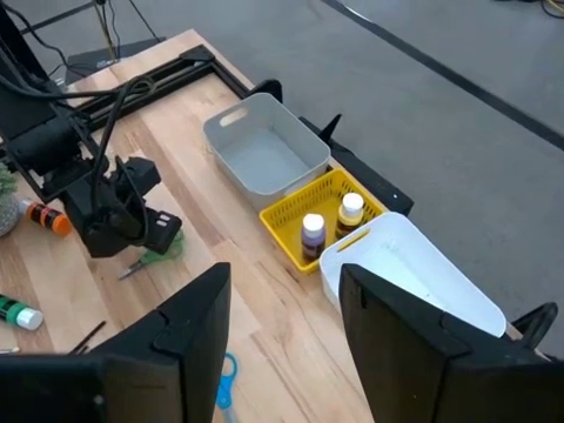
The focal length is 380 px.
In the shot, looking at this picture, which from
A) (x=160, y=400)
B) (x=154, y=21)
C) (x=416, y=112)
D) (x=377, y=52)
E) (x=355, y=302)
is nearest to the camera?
(x=160, y=400)

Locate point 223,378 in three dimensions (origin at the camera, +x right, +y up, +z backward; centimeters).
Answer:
(-7.7, -21.9, -49.2)

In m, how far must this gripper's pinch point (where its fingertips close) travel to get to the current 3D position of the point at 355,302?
0.023

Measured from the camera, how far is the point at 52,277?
57.4 cm

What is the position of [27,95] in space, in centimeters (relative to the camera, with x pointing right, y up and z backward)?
(-25.8, 11.7, -36.3)

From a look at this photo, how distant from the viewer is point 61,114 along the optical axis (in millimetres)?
386

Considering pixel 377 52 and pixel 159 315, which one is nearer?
pixel 159 315

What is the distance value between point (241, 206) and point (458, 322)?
1.896 ft

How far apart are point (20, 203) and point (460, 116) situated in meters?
1.929

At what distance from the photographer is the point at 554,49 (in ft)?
7.211

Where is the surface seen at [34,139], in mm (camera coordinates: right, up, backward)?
(-254, 74, -369)

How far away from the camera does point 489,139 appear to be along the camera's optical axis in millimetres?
1865

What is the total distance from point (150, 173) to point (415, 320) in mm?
506

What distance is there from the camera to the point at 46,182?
15.50 inches

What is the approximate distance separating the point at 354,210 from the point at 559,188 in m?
1.608

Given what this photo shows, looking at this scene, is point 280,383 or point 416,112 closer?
point 280,383

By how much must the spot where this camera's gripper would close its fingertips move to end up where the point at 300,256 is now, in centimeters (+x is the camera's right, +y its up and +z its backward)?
(2.5, -5.0, -47.5)

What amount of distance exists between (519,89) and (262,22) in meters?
1.508

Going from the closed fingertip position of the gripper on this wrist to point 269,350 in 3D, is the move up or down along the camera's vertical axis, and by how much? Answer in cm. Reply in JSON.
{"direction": "down", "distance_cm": 16.9}

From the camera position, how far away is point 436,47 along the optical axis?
88.07 inches

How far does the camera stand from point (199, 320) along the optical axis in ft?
0.225

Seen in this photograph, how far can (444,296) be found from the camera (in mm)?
531

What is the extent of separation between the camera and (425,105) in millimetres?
1995

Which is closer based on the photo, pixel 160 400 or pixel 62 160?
pixel 160 400

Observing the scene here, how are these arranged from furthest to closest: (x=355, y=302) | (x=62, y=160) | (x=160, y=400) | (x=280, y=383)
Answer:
(x=280, y=383) > (x=62, y=160) > (x=355, y=302) > (x=160, y=400)

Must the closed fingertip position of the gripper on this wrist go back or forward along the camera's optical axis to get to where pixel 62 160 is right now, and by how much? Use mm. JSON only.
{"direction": "forward", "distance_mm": 289}

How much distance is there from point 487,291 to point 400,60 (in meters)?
1.353
